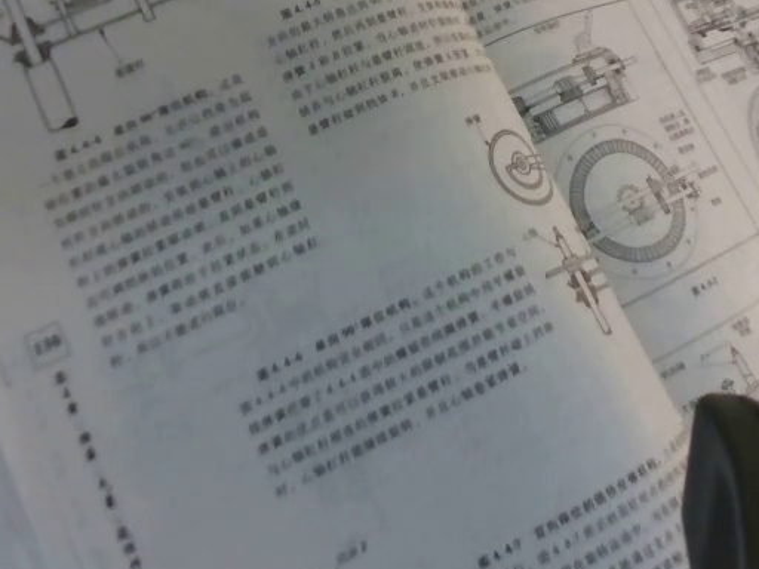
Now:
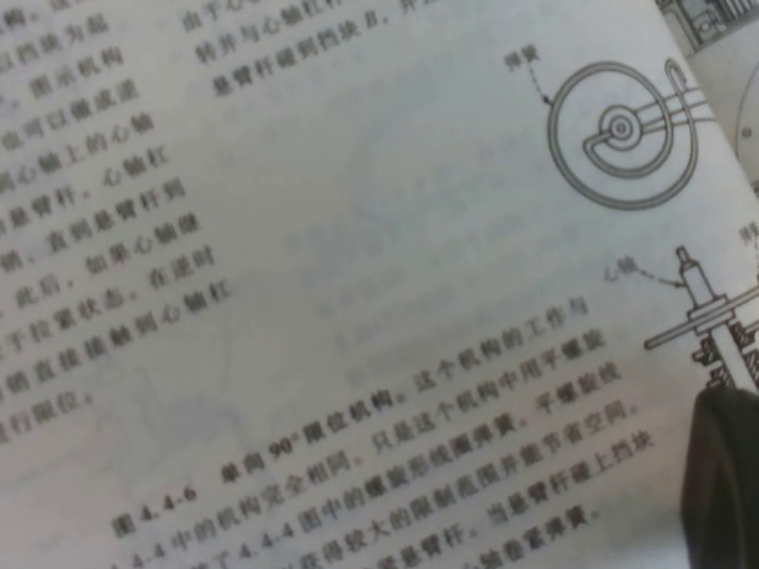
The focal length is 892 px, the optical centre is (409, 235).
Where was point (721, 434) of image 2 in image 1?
on the gripper
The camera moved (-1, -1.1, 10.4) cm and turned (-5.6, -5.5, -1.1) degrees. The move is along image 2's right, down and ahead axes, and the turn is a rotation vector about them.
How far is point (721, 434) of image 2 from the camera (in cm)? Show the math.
Match in image 1: it moves with the camera, so can't triangulate
Depth by eye ≈ 9.9 cm
